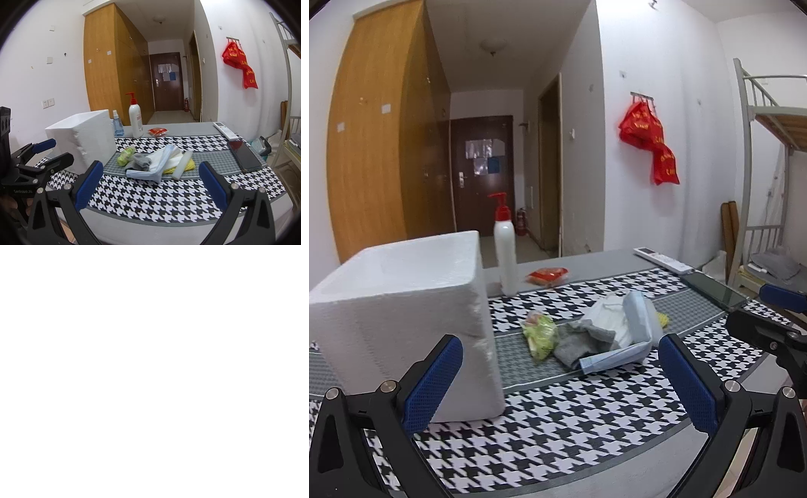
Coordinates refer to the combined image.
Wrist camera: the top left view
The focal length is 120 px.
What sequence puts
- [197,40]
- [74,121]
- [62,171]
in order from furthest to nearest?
[197,40] → [74,121] → [62,171]

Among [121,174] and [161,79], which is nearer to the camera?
[121,174]

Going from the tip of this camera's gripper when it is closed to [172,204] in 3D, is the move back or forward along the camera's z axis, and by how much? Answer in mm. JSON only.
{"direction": "forward", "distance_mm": 67}

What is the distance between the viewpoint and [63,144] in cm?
25.0

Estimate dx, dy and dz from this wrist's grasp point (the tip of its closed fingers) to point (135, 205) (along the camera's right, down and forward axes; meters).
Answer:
(-0.034, 0.126, 0.073)

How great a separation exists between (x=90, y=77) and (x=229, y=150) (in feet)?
6.13

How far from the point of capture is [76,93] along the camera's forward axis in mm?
1350

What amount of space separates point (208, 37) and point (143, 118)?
214.3 cm

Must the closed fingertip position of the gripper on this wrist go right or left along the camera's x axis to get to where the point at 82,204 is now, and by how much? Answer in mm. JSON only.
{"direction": "left", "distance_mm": 51}

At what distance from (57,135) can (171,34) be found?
150.09 inches

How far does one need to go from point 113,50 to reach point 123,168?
1.59 metres

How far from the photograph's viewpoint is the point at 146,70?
3.10 meters

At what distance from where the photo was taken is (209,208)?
0.544ft

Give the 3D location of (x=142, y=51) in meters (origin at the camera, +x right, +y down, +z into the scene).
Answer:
(-0.210, -2.118, 2.677)

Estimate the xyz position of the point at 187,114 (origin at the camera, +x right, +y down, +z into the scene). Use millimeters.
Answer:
(1123, -431, 3422)

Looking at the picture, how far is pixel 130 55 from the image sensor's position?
182.1 centimetres

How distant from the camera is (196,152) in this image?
354 mm

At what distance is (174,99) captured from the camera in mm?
3844

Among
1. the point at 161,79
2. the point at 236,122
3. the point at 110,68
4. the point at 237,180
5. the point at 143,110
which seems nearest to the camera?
the point at 237,180

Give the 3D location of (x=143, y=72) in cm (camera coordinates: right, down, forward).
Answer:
(-17.8, -145.7, 274.5)

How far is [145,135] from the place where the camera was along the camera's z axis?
0.53 metres

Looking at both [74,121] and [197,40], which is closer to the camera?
[74,121]

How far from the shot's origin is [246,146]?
302 millimetres

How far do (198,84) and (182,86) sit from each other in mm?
1227

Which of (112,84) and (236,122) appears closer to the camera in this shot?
(236,122)

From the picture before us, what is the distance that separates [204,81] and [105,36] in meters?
1.72

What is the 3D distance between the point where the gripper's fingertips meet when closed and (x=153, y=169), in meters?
0.17
